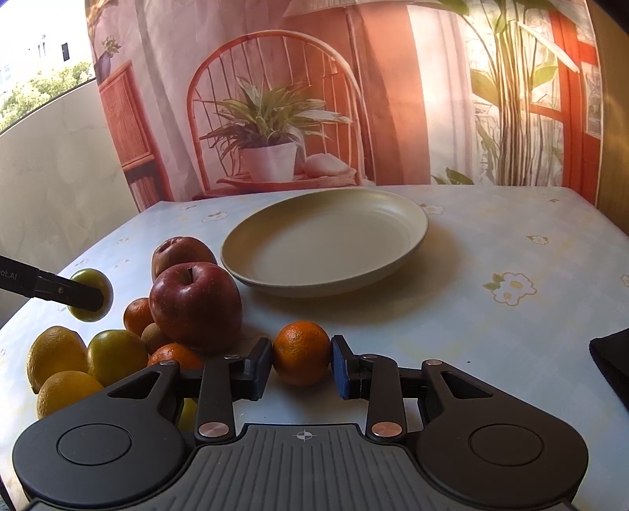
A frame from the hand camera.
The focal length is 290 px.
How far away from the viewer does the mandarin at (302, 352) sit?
Roughly 12.9 centimeters.
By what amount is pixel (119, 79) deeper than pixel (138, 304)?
Roughly 33.6 centimeters.
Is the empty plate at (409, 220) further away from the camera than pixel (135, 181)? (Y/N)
N.
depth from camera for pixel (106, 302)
Roughly 19.2 centimeters.
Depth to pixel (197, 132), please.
Roughly 60.6 centimeters.
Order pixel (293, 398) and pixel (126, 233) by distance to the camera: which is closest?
Pixel (293, 398).
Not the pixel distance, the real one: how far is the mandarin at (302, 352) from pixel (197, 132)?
Roughly 65.3 centimeters.
